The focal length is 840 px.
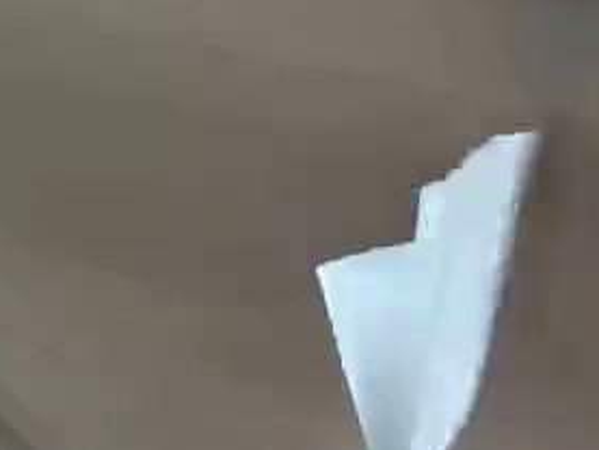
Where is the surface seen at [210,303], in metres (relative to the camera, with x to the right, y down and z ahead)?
(-0.037, 0.035, 0.380)

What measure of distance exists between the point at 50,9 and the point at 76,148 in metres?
0.056

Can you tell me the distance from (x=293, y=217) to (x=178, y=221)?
0.051 m

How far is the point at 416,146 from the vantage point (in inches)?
12.36

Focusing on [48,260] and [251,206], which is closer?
[251,206]

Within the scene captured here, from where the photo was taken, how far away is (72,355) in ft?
1.383

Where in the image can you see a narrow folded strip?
(429, 290)

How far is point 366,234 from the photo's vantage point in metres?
0.338

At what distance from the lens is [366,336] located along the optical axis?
0.152 metres

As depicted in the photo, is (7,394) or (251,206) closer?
(251,206)

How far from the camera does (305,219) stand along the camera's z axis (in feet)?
1.131

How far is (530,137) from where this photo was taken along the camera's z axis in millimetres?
297

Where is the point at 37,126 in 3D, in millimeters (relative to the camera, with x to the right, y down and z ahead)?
(-105, -40, 367)

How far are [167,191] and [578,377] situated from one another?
7.37 inches

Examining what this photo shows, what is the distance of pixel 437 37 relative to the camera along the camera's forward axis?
293 mm

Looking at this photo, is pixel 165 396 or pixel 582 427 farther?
pixel 165 396

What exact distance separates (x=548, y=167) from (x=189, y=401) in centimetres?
20.9

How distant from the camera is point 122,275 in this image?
389mm
